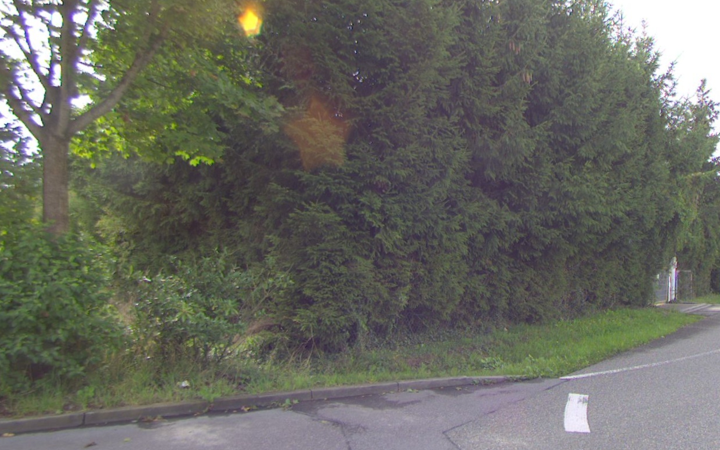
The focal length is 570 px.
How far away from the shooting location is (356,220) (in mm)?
7608

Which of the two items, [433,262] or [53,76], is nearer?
[53,76]

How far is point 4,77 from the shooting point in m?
6.16

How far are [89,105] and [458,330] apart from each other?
6.22 meters

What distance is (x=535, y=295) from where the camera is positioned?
11.3 m

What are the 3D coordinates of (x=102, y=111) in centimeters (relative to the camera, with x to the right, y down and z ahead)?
(-316, -134, 764)

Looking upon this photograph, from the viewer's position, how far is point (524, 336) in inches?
392

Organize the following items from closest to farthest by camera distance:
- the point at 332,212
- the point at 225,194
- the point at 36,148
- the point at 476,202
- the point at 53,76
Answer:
the point at 36,148 < the point at 53,76 < the point at 332,212 < the point at 476,202 < the point at 225,194

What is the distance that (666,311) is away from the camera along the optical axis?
15.4m

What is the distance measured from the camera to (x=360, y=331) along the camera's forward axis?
7.96 metres

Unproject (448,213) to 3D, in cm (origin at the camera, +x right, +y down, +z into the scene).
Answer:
(134, -16, 848)

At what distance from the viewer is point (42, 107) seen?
6.53 m

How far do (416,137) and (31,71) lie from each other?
4440 mm

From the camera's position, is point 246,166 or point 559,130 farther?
point 559,130

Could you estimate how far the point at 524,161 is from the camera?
941 centimetres

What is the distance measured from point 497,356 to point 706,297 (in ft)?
54.6

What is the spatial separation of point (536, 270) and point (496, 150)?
3.47 metres

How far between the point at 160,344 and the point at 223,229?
3880mm

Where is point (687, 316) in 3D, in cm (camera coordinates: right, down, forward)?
(862, 229, 1403)

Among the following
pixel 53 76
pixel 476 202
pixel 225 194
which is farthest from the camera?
pixel 225 194

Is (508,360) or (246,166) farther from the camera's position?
(246,166)

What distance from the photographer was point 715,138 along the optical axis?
21926 mm

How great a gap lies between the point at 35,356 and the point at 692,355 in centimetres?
856
